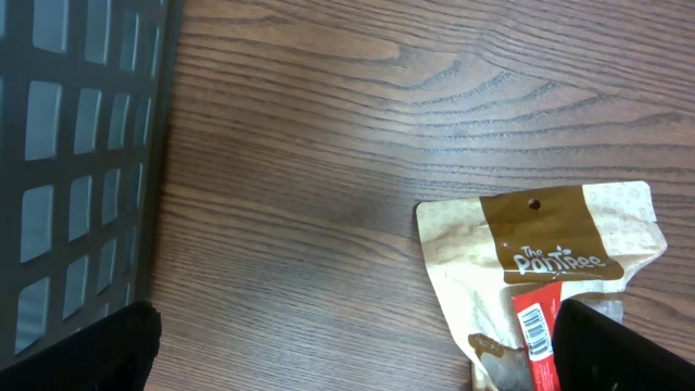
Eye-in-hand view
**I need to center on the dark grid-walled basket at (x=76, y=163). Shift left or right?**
Left

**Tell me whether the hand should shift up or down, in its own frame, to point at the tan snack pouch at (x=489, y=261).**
Down

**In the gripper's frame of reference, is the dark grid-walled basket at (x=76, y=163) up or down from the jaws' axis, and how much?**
0.9 inches up

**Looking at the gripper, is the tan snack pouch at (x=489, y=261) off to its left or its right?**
Right

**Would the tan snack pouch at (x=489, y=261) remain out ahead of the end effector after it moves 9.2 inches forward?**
No

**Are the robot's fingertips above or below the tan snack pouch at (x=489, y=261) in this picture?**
Below

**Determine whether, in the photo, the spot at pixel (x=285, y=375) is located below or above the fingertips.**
Below

